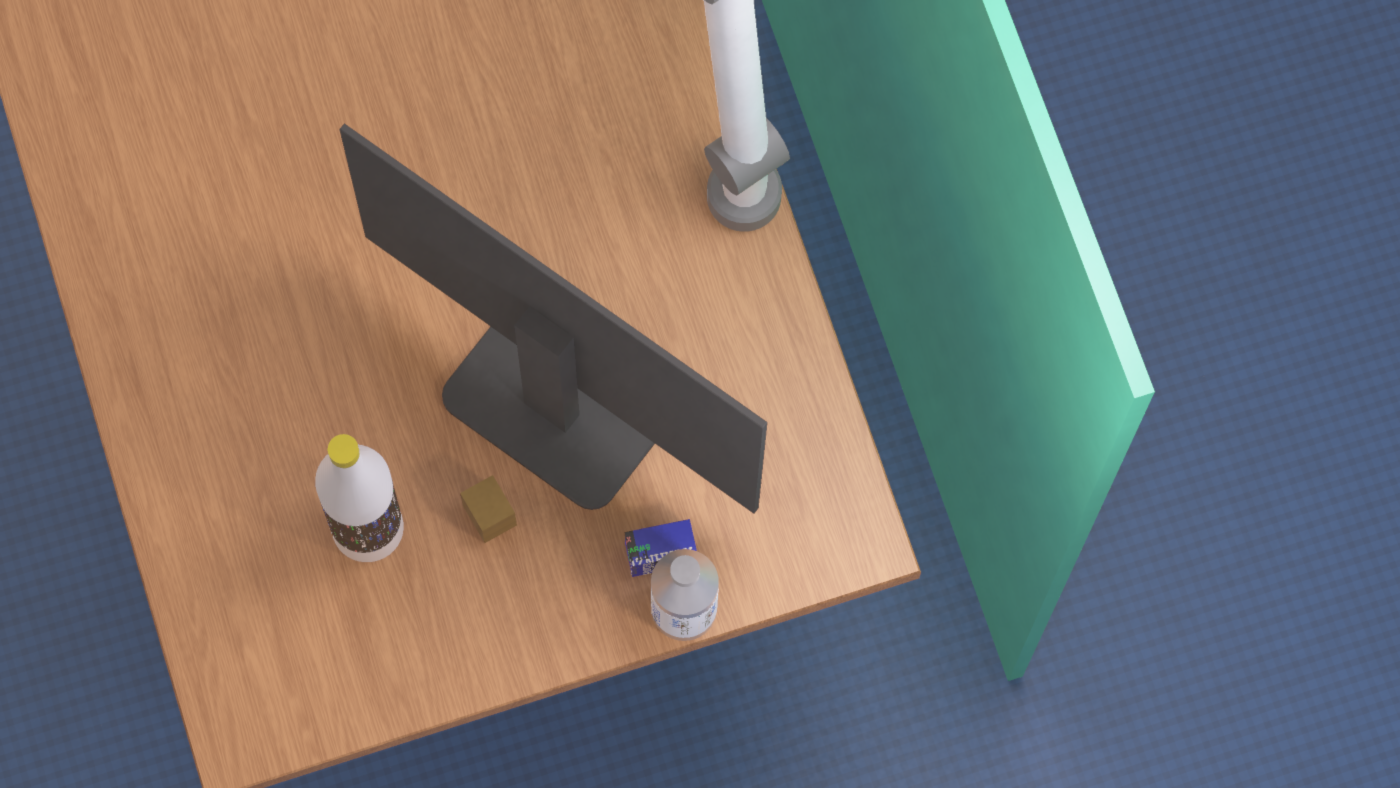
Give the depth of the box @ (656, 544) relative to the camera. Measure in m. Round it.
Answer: 3.6
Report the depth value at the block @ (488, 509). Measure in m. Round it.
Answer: 3.7
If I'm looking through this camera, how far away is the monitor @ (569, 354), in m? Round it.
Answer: 3.5
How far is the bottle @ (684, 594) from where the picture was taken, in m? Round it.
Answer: 3.5
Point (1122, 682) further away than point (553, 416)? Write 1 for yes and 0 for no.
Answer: 1
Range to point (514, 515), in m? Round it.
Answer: 3.7
